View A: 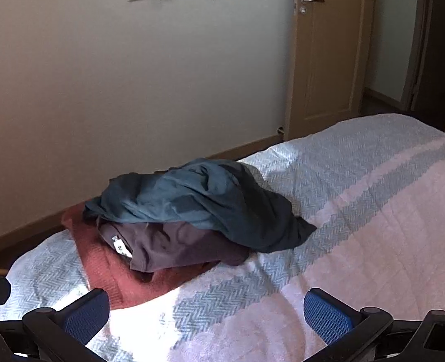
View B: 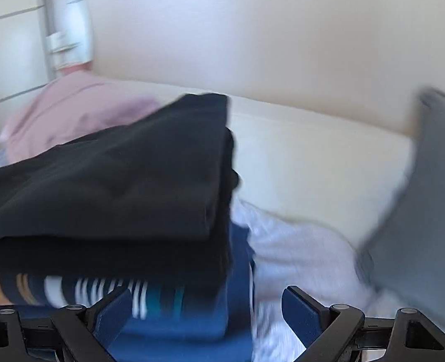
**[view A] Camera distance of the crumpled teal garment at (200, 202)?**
55.5cm or so.

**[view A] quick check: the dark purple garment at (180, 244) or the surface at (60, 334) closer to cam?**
Pretty sure it's the surface at (60, 334).

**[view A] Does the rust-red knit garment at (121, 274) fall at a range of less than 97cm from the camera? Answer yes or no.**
yes

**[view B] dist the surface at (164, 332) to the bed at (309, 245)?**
Around 34.7cm, point to point.

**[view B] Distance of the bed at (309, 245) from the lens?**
That's 53.5cm.

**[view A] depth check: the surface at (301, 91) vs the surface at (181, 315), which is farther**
The surface at (301, 91), it's more distant.

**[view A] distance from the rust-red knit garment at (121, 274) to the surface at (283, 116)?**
173.8cm

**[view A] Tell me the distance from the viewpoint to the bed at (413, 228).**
I'd estimate 63.0cm.

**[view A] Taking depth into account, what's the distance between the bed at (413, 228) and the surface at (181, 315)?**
It's about 55.8cm.

